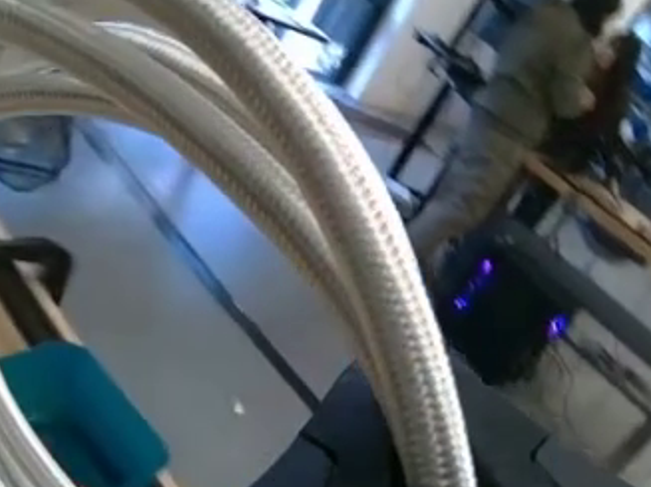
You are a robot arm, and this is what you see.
(1) How far is point <231, 480> from where the picture was taken in m?
Solution: roughly 1.70 metres
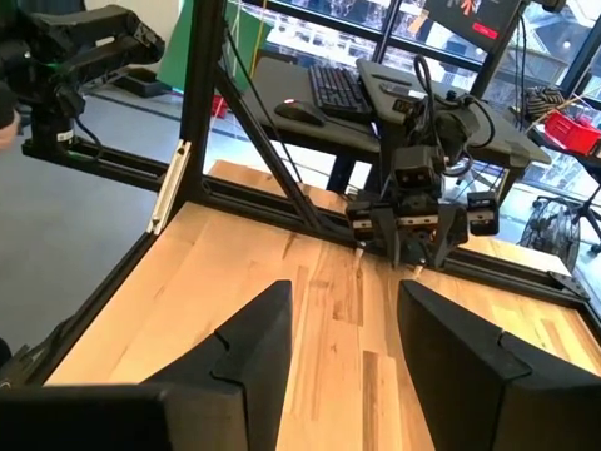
(2) How far is point <237, 214> from where the picture was taken in m?
Solution: roughly 0.70 metres
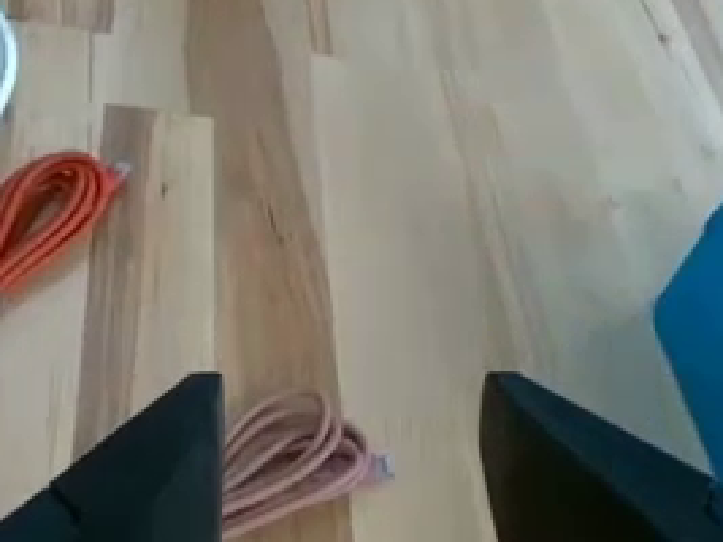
(3) How far is point <426, 6> from where the picture was taken in m?
Solution: roughly 0.44 metres
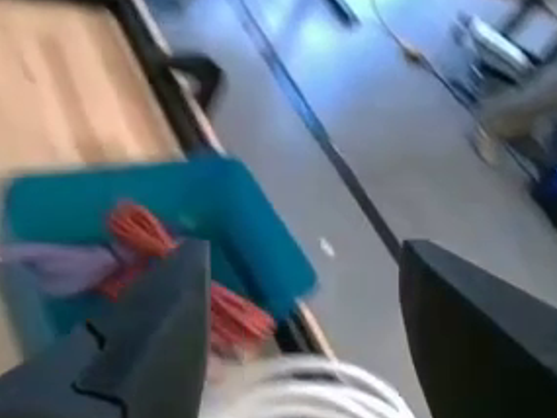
(4) How far is point <4, 366> from where the picture was taken in m?
Solution: roughly 0.36 metres
